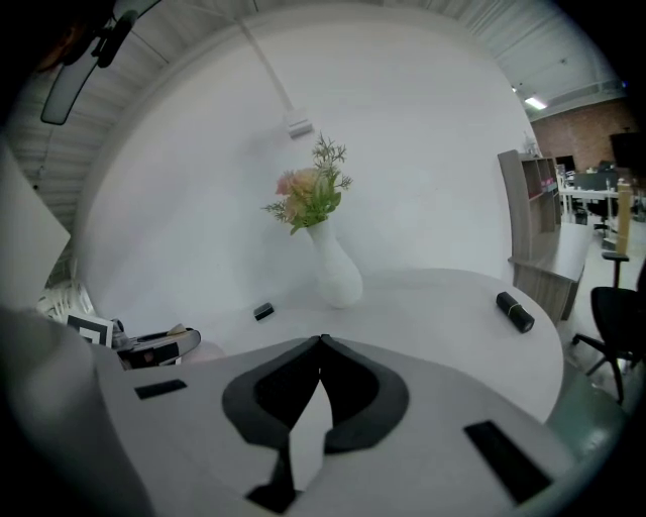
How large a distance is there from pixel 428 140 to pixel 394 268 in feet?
1.788

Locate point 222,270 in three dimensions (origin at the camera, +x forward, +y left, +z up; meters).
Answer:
(0.562, 0.408, -0.037)

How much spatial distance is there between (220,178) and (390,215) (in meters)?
0.658

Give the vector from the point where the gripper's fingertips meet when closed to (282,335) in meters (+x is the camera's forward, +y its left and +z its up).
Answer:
(0.224, 0.086, -0.122)

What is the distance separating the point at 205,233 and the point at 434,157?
0.978m

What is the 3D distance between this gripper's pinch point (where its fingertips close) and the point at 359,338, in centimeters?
17.4

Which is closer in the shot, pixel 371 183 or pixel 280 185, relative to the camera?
pixel 280 185

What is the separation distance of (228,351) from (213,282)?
1.203 ft

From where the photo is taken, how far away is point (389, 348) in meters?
0.199

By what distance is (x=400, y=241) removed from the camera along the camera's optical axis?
538 millimetres

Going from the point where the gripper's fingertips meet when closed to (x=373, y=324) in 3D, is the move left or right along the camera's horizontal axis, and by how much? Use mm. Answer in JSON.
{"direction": "right", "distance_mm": 102}

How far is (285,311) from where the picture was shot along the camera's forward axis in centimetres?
44.4

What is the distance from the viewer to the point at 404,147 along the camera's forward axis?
45.8 centimetres

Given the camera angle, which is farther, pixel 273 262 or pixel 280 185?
pixel 273 262

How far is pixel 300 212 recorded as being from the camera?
0.266 m

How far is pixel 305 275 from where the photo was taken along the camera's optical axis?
56.6 cm

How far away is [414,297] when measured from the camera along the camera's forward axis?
282 millimetres

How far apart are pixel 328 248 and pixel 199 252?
0.580m

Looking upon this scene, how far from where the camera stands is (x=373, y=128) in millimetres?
444

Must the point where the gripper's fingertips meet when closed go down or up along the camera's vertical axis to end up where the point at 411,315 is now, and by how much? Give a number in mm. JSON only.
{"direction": "down", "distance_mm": 44}

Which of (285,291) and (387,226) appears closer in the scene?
(387,226)

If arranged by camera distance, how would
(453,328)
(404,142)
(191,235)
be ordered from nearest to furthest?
(453,328)
(404,142)
(191,235)

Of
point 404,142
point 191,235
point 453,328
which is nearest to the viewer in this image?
point 453,328

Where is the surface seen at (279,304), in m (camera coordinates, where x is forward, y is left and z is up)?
(0.511, 0.150, -0.152)

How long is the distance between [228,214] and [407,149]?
72.3 cm

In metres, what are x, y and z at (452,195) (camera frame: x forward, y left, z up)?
(0.493, -0.545, 0.274)

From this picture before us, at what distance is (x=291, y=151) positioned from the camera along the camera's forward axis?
1.536ft
